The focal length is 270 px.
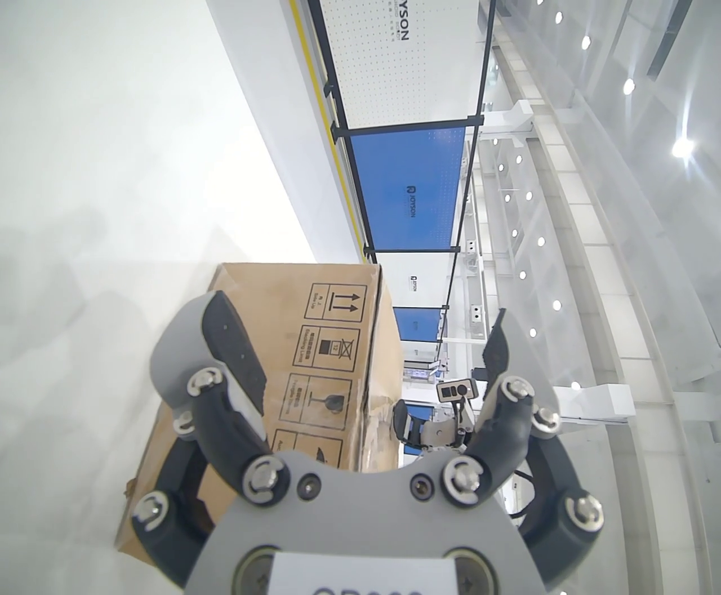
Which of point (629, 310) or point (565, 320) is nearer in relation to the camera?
point (629, 310)

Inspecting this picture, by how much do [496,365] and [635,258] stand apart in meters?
6.95

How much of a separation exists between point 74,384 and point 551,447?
243 mm

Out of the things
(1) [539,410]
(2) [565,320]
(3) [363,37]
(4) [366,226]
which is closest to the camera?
(1) [539,410]

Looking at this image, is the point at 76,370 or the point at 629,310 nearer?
the point at 76,370

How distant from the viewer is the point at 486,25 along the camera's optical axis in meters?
1.51

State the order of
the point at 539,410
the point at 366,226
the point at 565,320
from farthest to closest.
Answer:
the point at 565,320, the point at 366,226, the point at 539,410

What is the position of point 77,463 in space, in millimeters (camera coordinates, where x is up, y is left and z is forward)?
(-103, 180, 151)

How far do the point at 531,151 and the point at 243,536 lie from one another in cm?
875.8

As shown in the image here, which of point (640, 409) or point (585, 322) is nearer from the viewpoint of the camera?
point (640, 409)

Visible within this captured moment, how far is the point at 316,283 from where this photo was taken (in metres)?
0.22

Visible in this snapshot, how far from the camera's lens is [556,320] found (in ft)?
19.04

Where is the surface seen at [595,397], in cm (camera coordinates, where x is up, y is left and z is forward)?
(-180.0, -416.3, 462.8)

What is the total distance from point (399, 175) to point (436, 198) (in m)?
0.43

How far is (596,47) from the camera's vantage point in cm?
444.8

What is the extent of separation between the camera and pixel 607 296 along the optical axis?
498.6 cm

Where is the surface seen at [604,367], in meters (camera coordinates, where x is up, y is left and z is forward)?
(-1.375, -4.710, 5.056)

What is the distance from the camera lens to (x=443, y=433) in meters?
0.40

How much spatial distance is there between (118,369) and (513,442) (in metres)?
0.24

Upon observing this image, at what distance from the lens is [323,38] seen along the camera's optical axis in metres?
1.63

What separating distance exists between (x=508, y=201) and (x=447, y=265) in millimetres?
5600

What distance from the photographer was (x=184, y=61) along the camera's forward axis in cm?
21.1

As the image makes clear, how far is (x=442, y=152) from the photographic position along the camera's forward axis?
7.184ft
